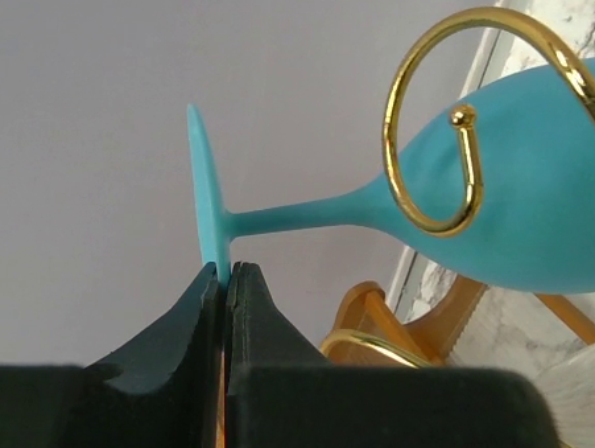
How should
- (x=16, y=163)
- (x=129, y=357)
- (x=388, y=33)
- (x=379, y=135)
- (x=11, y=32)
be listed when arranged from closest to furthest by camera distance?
(x=129, y=357), (x=11, y=32), (x=16, y=163), (x=388, y=33), (x=379, y=135)

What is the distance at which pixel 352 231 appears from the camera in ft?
2.044

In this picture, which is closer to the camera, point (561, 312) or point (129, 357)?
point (129, 357)

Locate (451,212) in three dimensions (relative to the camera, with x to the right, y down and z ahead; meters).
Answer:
(0.045, -0.004, 0.154)

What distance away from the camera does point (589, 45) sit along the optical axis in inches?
17.39

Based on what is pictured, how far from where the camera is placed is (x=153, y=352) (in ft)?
0.274

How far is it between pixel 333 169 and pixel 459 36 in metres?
0.184

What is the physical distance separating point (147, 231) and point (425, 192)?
1.276 ft

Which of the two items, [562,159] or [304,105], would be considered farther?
[304,105]

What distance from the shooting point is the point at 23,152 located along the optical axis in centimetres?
40.4

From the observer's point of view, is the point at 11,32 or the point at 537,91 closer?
the point at 537,91

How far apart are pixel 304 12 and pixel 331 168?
0.169m

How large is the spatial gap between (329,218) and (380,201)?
17mm

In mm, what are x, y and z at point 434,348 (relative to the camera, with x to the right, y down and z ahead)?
(147, 134, 576)

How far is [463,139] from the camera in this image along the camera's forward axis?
4.76 inches

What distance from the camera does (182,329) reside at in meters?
0.094

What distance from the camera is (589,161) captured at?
0.468ft

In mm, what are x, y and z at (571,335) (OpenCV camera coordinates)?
(242, 98, 479)

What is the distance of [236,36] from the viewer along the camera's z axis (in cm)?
43.1

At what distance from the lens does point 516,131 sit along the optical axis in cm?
15.1

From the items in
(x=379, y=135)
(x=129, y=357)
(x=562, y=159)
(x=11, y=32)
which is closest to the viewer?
(x=129, y=357)

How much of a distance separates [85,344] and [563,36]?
550mm

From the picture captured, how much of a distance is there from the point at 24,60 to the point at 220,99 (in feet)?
0.535
